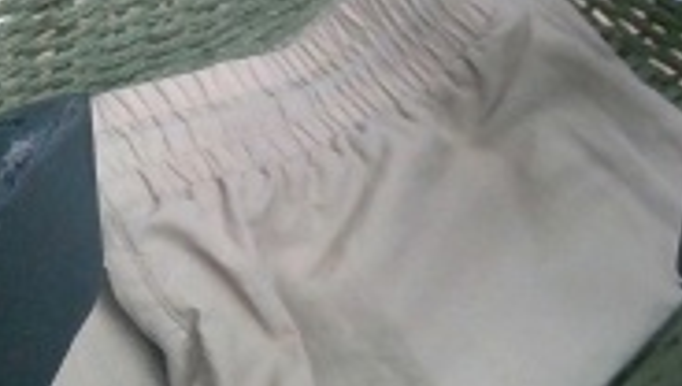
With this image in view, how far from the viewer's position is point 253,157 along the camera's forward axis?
0.887 ft

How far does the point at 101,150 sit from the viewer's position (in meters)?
0.249

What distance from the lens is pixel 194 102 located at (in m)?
0.276

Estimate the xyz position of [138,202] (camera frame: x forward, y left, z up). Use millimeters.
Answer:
(243, 61, -3)

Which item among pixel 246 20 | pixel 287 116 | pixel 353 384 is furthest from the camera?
pixel 246 20

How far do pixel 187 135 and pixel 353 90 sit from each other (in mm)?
73

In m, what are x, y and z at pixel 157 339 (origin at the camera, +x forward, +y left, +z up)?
(0.229, 0.052, -0.041)

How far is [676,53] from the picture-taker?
14.46 inches

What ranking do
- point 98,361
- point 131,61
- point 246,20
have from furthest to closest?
point 246,20 → point 131,61 → point 98,361

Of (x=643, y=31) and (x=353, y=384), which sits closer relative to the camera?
(x=353, y=384)

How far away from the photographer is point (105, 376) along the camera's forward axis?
0.227m

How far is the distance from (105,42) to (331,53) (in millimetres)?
87

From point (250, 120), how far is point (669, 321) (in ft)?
0.566

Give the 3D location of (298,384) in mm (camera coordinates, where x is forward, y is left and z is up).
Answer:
(236, 12, -54)

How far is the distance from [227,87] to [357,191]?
60mm

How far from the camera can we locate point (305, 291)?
0.257 m

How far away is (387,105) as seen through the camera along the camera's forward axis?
305mm

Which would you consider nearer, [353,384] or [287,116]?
[353,384]

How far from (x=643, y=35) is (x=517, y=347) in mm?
181

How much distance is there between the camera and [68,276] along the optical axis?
92 mm

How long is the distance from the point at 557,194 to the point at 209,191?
0.437 feet

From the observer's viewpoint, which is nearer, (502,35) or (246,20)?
(502,35)

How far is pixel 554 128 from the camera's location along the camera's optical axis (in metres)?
0.309
